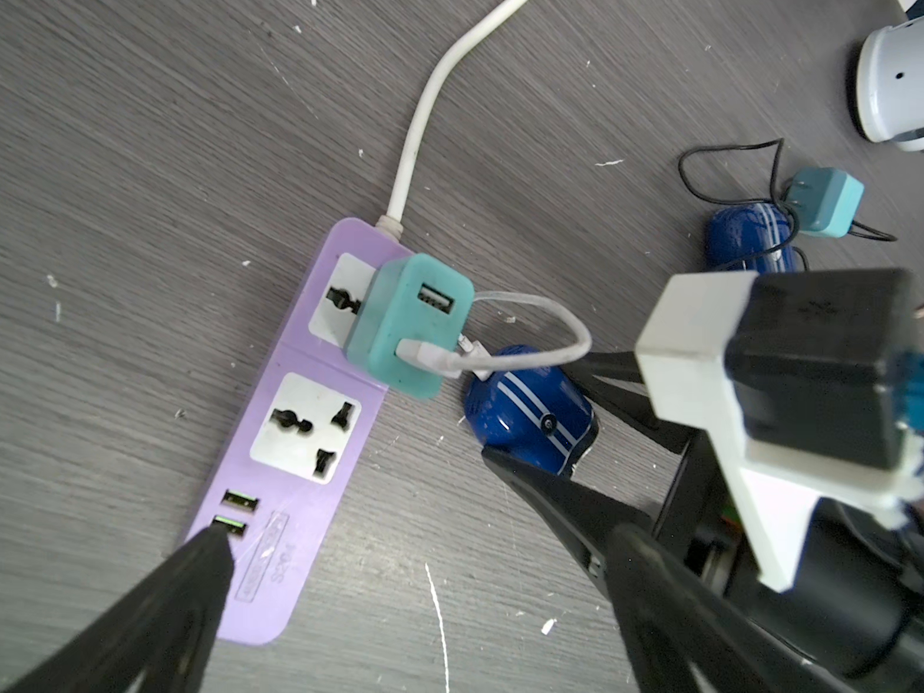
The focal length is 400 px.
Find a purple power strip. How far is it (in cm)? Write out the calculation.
Pixel: (277, 544)
Endpoints: (244, 409), (357, 458)
Apparent size = √((357 − 244)² + (458 − 409)²) = 123 px
Actual size ≈ 4.7 cm
Depth = focal length × actual size ÷ apparent size = 400 × 4.7 ÷ 123 = 15.3 cm
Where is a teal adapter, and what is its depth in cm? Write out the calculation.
Pixel: (418, 296)
Endpoints: (385, 383), (435, 258)
Apparent size = √((435 − 385)² + (383 − 258)²) = 135 px
Actual size ≈ 4.0 cm
Depth = focal length × actual size ÷ apparent size = 400 × 4.0 ÷ 135 = 11.9 cm
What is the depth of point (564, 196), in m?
0.24
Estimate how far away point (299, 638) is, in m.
0.18
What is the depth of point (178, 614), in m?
0.08
